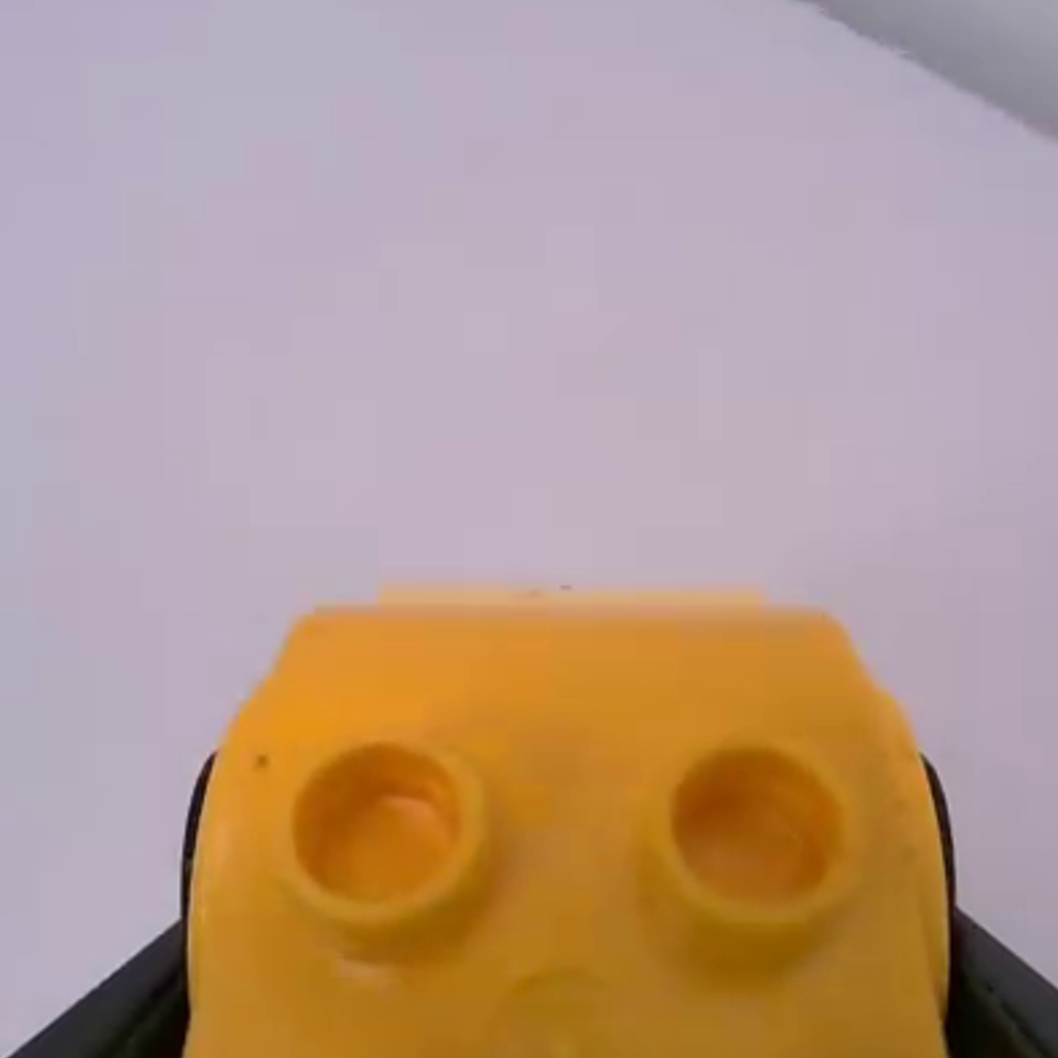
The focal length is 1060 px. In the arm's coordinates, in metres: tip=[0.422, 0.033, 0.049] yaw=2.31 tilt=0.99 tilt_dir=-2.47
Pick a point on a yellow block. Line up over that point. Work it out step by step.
Yellow block: at (570, 925)
Where the gripper would land: (561, 967)
Offset right in the picture ≈ -0.003 m
Offset up in the picture ≈ -0.004 m
Picture right, in the arm's axes = (cos(yaw), sin(yaw)) = (cos(2.31), sin(2.31)) = (-0.674, 0.739)
Picture up, in the arm's axes = (-sin(yaw), cos(yaw)) = (-0.739, -0.674)
Move = offset right × picture right + offset up × picture up = -0.003 × (-0.674, 0.739) + (-0.004) × (-0.739, -0.674) = (0.005, 0.000) m
Target = tip + move = (0.422, 0.033) + (0.005, 0.000) = (0.427, 0.033) m
Distance to move = √(0.005² + 0.000²) = 0.005 m
Lined up already (within 0.02 m)? 0.005 < 0.02, so yes
